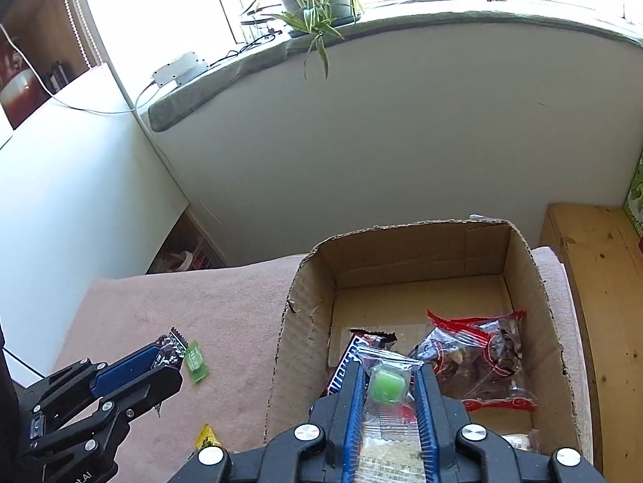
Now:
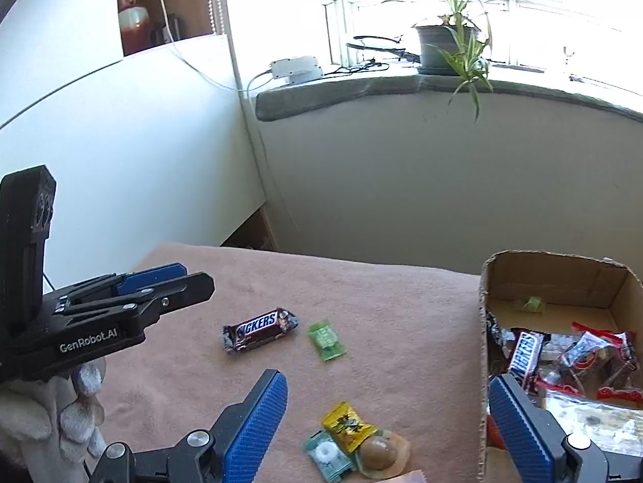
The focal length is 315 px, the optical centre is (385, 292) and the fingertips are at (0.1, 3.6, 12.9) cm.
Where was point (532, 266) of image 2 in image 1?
[371, 246]
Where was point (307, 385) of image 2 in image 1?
[183, 409]
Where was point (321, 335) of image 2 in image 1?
[191, 358]
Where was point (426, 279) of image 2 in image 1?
[280, 277]
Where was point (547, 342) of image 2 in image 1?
[392, 343]
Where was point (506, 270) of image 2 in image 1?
[341, 257]
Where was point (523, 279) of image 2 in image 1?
[367, 262]
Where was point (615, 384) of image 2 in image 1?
[486, 391]
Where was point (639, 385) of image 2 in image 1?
[529, 387]
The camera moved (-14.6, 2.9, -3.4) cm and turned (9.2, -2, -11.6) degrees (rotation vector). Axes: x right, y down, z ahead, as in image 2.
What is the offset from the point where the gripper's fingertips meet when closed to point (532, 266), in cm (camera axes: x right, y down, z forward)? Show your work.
Match in image 1: (371, 246)
Lens distortion: too large to triangulate
Depth ~ 29.0 cm
Right of the camera ~ 14.6 cm
Down from the camera ~ -2.6 cm
From the fingertips = (right, down, depth) - fingertips = (14.6, -2.6, 29.0) - (0.1, 3.6, 12.9) = (14.5, -6.2, 16.1) cm
Would the fingertips close on that exact spot? no
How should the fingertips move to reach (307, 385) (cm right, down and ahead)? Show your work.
Match in image 1: (183, 409)
Lens distortion: too large to triangulate
Depth ~ 27.5 cm
Right of the camera ~ -7.2 cm
Down from the camera ~ 8.5 cm
From the fingertips = (right, down, depth) - fingertips = (-7.2, 8.5, 27.5) - (0.1, 3.6, 12.9) = (-7.3, 4.9, 14.6) cm
Would the fingertips close on that exact spot? no
